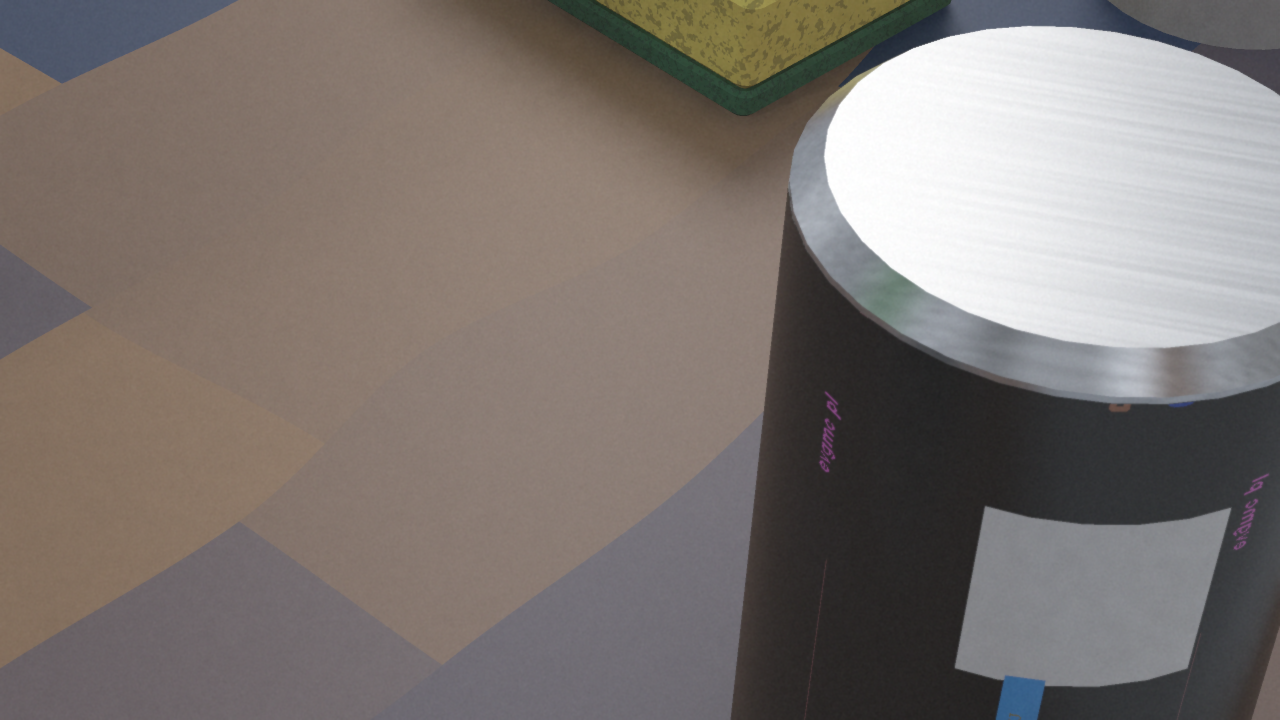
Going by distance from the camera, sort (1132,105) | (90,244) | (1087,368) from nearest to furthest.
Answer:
1. (1087,368)
2. (1132,105)
3. (90,244)

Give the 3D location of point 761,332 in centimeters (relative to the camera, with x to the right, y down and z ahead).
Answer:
(2.2, -0.5, 46.6)

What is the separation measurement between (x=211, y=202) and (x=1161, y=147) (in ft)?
0.713

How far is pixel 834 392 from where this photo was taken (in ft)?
1.041

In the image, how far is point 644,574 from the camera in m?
0.419

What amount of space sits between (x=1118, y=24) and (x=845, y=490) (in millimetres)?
254

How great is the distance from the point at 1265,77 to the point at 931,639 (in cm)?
24.7

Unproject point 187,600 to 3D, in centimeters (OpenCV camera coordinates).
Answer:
(-7.1, 3.8, 40.9)

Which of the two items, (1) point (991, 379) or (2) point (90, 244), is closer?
(1) point (991, 379)

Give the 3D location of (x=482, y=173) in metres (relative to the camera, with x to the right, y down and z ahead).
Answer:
(-0.030, -0.036, 0.498)

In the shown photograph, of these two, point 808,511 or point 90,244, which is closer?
point 808,511

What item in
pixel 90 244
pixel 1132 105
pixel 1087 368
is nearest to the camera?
pixel 1087 368

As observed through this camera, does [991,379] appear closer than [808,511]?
Yes

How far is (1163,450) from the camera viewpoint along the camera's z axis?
301mm

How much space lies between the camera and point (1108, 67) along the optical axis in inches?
13.34

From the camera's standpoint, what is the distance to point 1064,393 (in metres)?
0.296

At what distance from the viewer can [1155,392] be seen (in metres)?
0.296

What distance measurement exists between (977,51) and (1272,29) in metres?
0.221

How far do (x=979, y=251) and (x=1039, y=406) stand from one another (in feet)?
0.071

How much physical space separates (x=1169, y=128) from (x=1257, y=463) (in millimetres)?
47

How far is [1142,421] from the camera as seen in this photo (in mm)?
298

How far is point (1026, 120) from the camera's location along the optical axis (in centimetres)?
32.9

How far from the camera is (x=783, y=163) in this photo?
0.506 m
